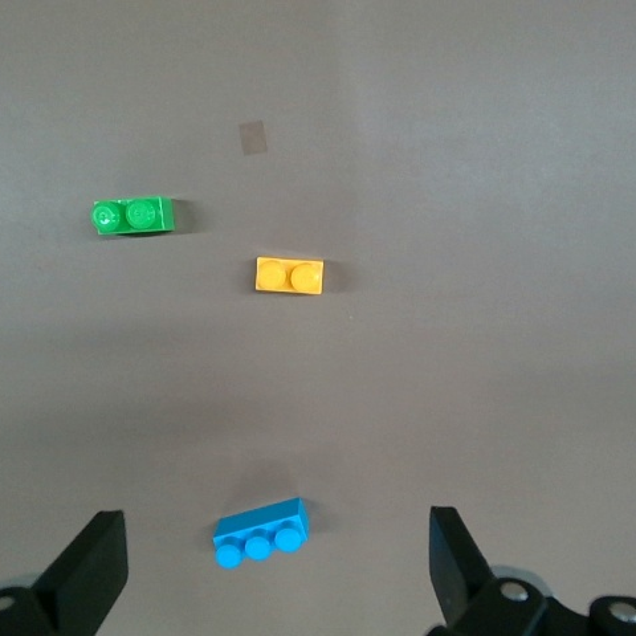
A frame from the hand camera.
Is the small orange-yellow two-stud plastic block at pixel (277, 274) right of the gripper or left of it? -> Should be left.
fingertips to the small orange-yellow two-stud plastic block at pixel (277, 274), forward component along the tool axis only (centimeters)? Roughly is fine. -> 33 cm or so.
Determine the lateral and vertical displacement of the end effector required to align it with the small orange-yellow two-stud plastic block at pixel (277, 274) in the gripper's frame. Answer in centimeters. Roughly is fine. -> It's 2 cm left and 8 cm up.
